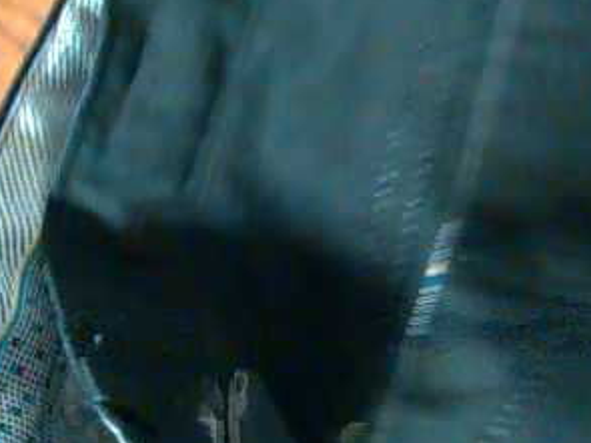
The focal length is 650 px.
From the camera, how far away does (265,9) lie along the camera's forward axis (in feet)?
0.61

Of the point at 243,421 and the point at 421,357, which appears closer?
the point at 243,421

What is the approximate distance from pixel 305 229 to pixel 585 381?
0.240ft

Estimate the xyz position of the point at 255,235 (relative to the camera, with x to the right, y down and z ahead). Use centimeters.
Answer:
(-1.2, 0.4, 18.2)

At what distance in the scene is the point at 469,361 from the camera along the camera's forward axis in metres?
0.15

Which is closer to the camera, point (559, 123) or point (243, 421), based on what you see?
point (243, 421)

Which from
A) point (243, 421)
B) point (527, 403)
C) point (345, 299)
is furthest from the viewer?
point (345, 299)

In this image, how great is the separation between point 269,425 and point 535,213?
0.320 feet

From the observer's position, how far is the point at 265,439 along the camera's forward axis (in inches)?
3.02

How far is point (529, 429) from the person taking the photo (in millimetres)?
149

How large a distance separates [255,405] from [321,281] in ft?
0.30

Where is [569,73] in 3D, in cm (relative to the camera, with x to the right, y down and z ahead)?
(6.2, -3.4, 15.4)

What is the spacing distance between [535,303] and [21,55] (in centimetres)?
25.0

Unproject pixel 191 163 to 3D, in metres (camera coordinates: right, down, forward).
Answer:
(-0.031, -0.017, 0.188)

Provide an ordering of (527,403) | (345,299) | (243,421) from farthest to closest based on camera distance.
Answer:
(345,299) → (527,403) → (243,421)

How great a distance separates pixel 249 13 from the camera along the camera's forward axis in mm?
186

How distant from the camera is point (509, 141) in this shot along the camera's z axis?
15.6 centimetres

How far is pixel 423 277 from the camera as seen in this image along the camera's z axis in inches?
6.33

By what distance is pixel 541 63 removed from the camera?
0.16 m

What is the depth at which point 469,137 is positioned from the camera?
159 mm

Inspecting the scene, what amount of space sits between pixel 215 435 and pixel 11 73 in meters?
0.27

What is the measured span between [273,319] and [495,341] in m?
0.06
